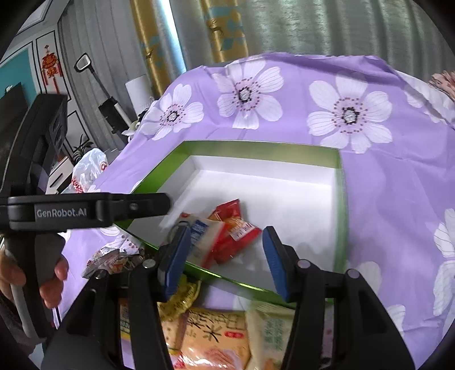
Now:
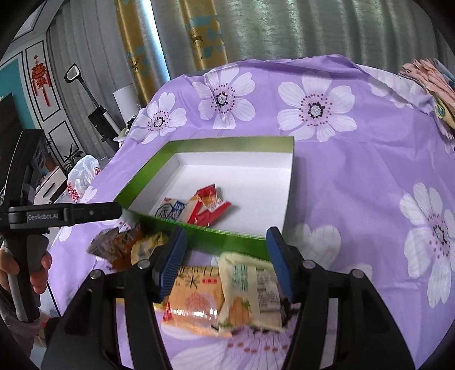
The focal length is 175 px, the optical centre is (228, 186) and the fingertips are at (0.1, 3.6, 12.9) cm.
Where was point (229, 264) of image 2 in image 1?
[260, 319]
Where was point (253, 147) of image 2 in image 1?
[288, 157]
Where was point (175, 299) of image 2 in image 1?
[190, 349]
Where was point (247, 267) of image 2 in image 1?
[282, 322]
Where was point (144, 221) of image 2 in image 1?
[148, 249]
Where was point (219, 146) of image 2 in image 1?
[245, 152]
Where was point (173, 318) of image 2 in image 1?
[186, 367]
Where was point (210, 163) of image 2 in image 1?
[233, 170]
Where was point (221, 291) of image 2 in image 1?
[247, 347]
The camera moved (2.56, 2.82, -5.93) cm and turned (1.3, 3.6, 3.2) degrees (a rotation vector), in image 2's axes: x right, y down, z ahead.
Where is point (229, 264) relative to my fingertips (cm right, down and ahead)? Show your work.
In image 1: (260, 319)
Lens distortion: too large to triangulate
Depth: about 17.1 cm
Right of the camera: about 0.1 cm
Down from the camera: about 8.3 cm
Offset = (right, down, depth) - fingertips = (0.1, 8.3, 17.1) - (0.1, 3.6, 12.9) = (0.0, 4.7, 4.2) cm
Between the fingers? no
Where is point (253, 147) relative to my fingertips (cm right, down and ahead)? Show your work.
In image 1: (288, 157)
Lens distortion: too large to triangulate
Depth: about 31.6 cm
Right of the camera: about 4.7 cm
Down from the camera: about -7.0 cm
Offset = (right, down, depth) - fingertips = (4.7, -7.0, 31.6) - (0.1, 3.6, 12.9) = (4.6, -10.6, 18.7) cm
Between the fingers? no
